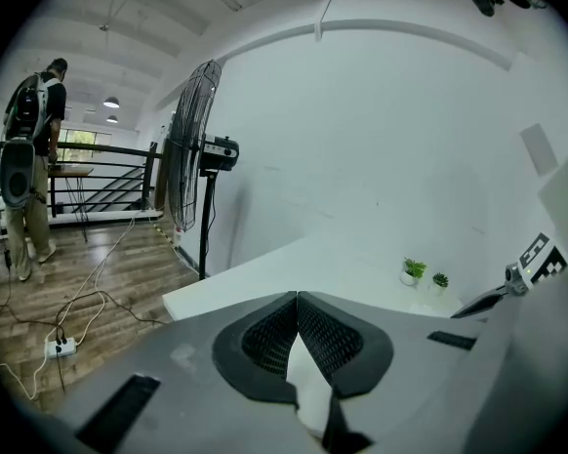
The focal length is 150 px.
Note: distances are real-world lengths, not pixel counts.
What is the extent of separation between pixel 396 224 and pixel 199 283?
66.2 centimetres

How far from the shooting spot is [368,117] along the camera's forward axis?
48.9cm

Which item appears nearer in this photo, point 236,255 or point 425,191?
point 425,191

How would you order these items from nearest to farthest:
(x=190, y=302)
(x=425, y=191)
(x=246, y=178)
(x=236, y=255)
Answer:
(x=190, y=302)
(x=425, y=191)
(x=246, y=178)
(x=236, y=255)

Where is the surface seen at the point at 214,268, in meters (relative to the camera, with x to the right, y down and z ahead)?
(-0.558, 0.329, 1.113)

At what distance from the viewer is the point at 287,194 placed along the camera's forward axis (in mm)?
728

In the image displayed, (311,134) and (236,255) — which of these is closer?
(311,134)

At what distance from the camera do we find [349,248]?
598 mm

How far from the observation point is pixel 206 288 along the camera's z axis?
250 millimetres

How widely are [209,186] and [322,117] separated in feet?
2.123

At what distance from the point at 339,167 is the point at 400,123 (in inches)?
13.23

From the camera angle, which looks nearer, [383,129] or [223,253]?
[383,129]

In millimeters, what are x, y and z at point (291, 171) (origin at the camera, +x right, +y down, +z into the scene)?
(35, -278, 705)

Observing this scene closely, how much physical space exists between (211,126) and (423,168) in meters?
1.453

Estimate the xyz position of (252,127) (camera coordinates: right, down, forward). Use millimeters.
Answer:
(-207, -622, 809)

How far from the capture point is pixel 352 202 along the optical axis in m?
0.576

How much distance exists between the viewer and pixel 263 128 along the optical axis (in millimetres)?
769

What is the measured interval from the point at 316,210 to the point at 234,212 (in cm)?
54.2

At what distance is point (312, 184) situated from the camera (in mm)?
656

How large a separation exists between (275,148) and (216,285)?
2.360ft

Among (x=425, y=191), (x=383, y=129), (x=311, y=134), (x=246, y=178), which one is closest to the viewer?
(x=425, y=191)

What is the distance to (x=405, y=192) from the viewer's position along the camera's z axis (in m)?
0.463

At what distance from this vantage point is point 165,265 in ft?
3.985
